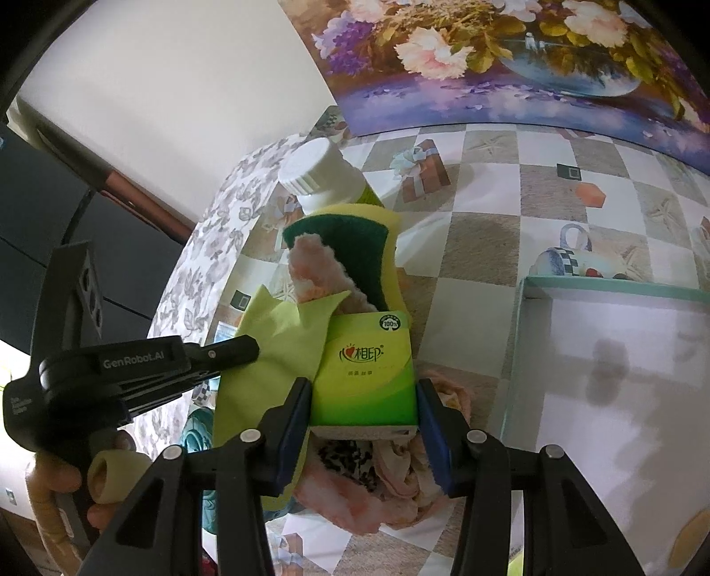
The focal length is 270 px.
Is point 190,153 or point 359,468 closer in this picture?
point 359,468

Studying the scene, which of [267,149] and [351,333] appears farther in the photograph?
[267,149]

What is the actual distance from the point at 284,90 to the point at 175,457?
55.9 cm

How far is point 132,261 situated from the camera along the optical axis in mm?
967

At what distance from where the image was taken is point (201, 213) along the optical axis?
104.9cm

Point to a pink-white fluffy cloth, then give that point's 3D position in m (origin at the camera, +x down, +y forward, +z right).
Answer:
(315,270), at (-0.022, 0.144, -0.024)

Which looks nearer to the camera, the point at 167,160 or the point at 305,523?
the point at 305,523

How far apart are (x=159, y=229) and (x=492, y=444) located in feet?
5.108

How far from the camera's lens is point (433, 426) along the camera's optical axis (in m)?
0.084

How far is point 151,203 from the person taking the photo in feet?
3.295

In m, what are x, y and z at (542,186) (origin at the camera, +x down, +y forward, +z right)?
(-0.113, 0.184, 0.163)

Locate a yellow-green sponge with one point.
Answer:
[355, 248]

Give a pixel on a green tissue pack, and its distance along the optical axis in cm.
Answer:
(366, 372), 11.6 cm

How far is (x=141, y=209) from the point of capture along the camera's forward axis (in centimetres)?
97.0

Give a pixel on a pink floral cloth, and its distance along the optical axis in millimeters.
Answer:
(391, 483), 133 millimeters

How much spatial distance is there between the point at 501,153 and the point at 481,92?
3.39 inches

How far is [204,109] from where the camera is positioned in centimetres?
43.6

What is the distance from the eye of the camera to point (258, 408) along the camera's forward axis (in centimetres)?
14.7

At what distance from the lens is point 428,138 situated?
0.896 ft

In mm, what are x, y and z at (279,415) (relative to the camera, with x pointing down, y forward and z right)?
(37, 89, -29)

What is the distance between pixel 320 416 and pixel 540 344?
14.3cm
